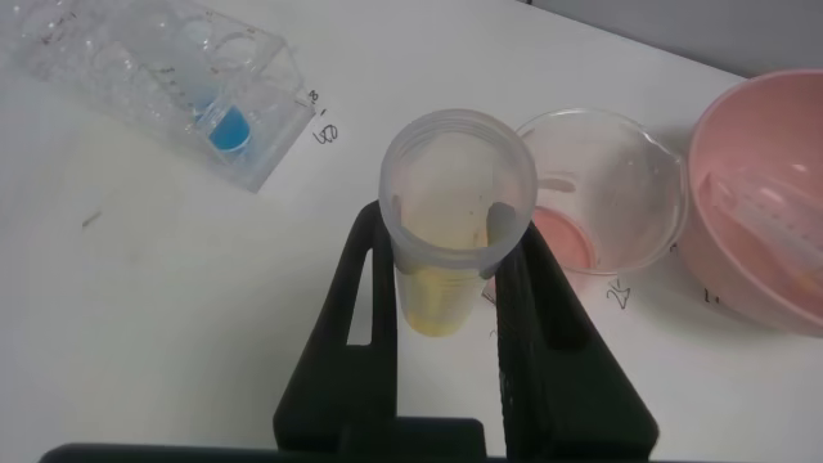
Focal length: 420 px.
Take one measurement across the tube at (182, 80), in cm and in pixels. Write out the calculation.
Real size: about 2.8 cm
Endpoints: (168, 94), (206, 60)
Size in the image = sqrt((206 - 168)^2 + (94 - 60)^2) = 51 px
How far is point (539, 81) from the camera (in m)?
0.331
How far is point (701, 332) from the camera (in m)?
0.251
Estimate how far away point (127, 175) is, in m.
0.318
